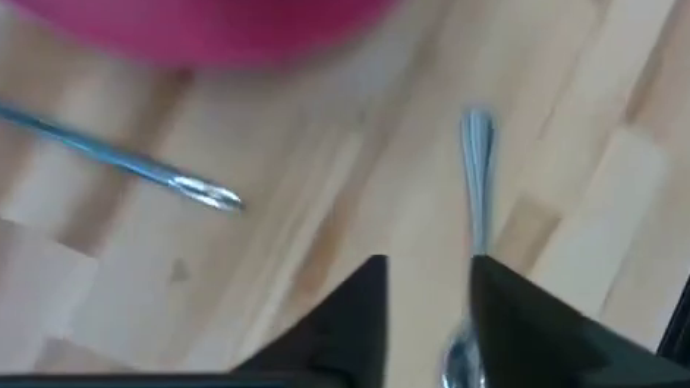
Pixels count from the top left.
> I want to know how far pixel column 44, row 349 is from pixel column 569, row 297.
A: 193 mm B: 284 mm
B: 284 mm
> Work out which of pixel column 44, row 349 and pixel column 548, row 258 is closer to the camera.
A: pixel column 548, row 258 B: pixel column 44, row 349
B: pixel column 44, row 349
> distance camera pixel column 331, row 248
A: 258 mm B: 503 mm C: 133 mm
A: 258 mm
